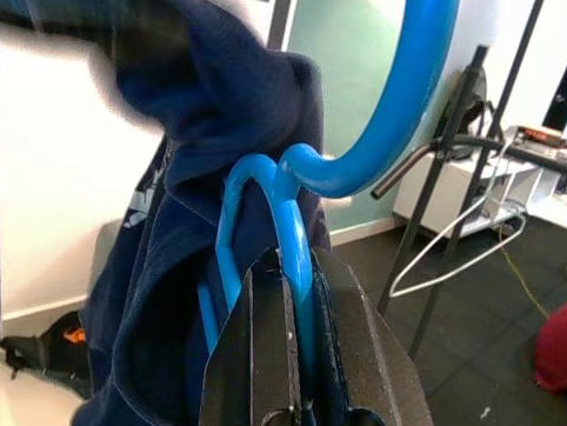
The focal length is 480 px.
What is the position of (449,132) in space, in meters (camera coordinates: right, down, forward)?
(0.287, -0.141, 0.830)

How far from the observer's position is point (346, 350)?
7.3cm

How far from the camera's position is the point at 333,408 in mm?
70

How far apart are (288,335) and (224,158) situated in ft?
0.281

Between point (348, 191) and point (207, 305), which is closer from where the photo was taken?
point (348, 191)

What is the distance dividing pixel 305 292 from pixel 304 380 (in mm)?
15

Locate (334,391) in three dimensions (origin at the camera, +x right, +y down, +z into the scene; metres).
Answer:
(0.007, 0.026, 0.070)

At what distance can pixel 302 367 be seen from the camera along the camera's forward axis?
79 millimetres

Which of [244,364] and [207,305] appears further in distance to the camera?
[207,305]

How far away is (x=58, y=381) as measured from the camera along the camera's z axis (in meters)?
1.008

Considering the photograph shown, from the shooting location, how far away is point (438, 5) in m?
0.066

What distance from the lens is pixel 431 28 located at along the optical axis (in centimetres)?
6.8

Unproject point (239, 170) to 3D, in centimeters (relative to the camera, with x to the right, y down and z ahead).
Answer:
(-1.2, -1.2, 12.9)

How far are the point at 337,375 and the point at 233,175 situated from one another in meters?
0.074

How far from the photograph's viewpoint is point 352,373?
2.73 inches

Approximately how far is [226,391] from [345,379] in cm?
1.7

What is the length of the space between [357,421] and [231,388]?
0.018m

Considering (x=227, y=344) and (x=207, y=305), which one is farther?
(x=207, y=305)

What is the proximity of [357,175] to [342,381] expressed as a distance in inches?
1.32

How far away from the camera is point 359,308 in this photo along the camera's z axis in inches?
3.18

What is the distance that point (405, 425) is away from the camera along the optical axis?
2.57 inches
